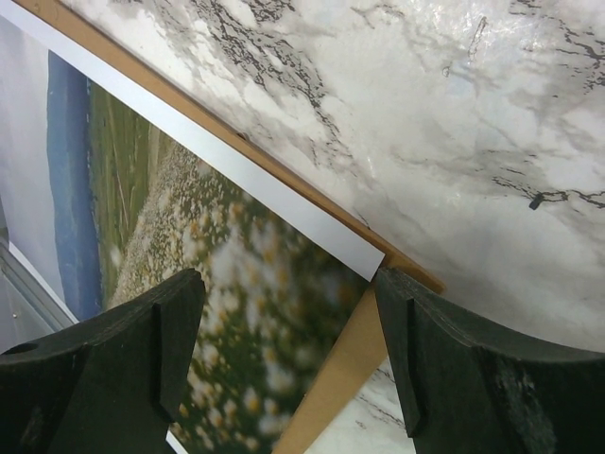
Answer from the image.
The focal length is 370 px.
How far is the brown backing board at (340, 372) displaced sideways from the gripper fingers?
A. left: 2.4 cm B. right: 2.4 cm
=> B.
Range to the brown backing board at (340, 372)?
A. 18.3 cm B. 26.0 cm C. 12.9 cm
=> A.
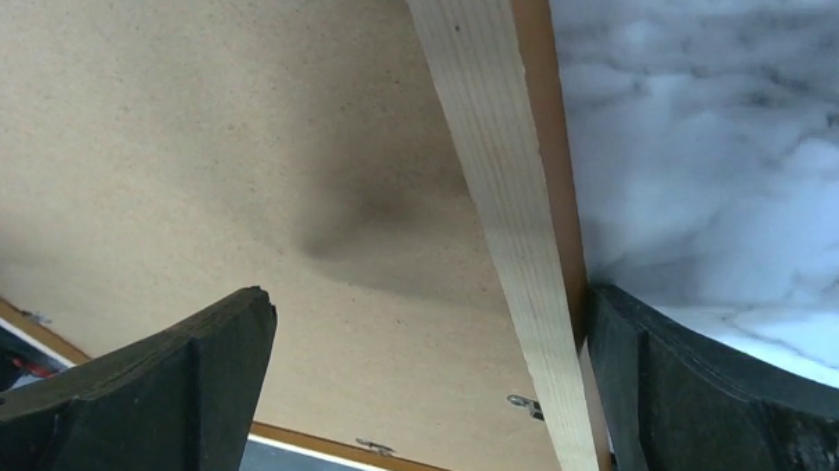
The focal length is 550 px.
How far is the board at (210, 97) displaced sideways from the gripper fingers?
A. right: 5.2 cm B. left: 5.2 cm
=> B.
Range to the board at (210, 97)?
A. 23.2 cm B. 7.7 cm C. 13.4 cm
=> C.
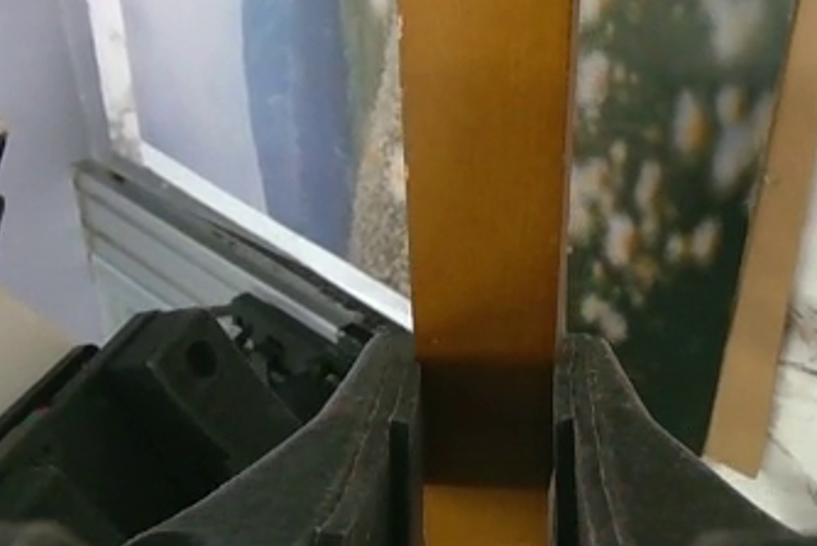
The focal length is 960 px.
How far is the brown board at (810, 128) displaced sideways from the gripper fingers?
A. right: 8.9 cm B. left: 8.9 cm
=> A.
Range to the brown board at (810, 128)?
A. 17.3 cm B. 28.9 cm C. 10.3 cm D. 6.2 cm
=> B.
